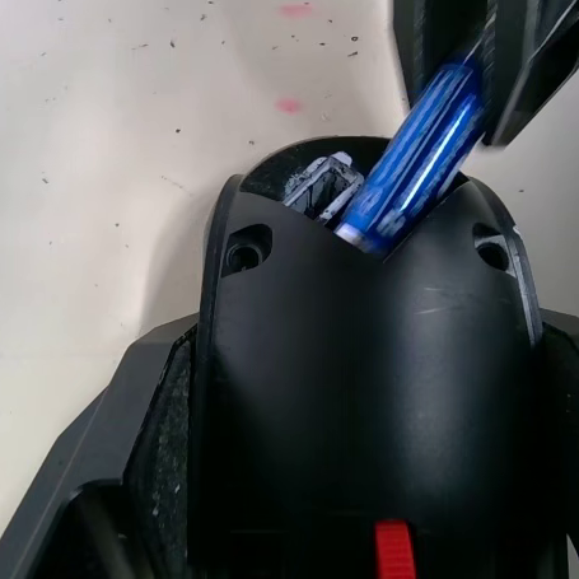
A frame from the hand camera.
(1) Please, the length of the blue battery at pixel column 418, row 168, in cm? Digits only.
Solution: 3.7
